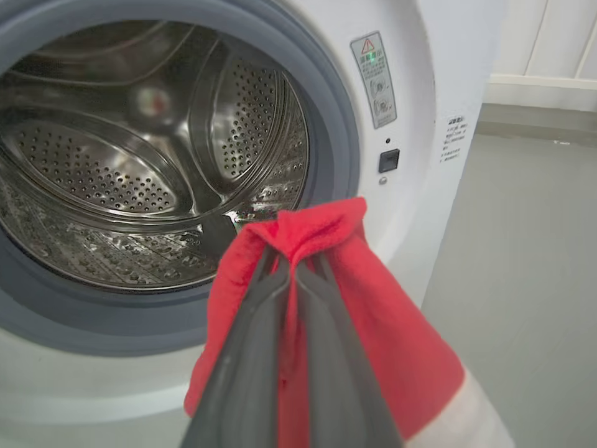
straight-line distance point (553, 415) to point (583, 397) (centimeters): 7.9
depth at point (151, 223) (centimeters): 65.2
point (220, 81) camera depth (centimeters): 57.1
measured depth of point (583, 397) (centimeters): 55.4
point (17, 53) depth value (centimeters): 16.0
